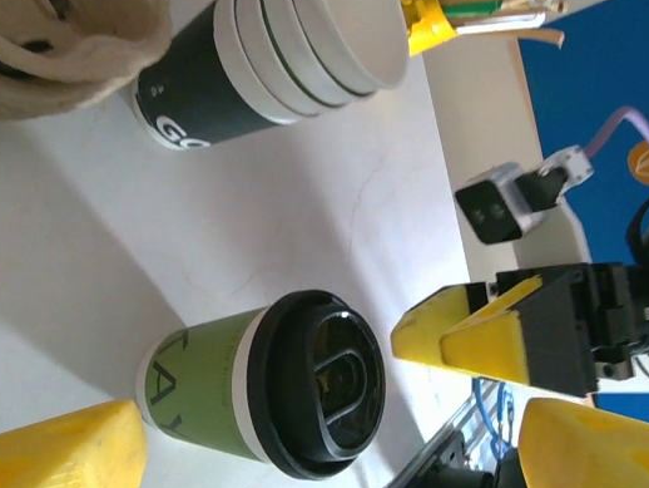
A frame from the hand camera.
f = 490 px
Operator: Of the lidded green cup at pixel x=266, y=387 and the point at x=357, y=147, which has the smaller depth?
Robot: The lidded green cup at pixel x=266, y=387.
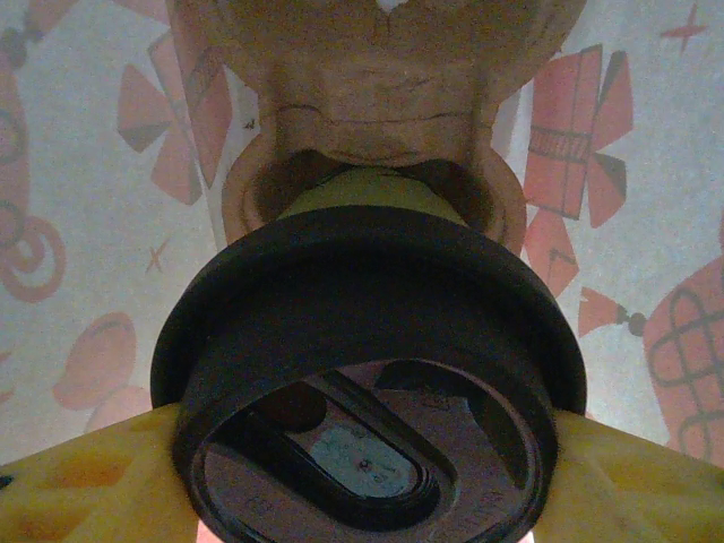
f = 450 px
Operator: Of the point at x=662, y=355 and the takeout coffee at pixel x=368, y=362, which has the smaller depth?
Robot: The takeout coffee at pixel x=368, y=362.
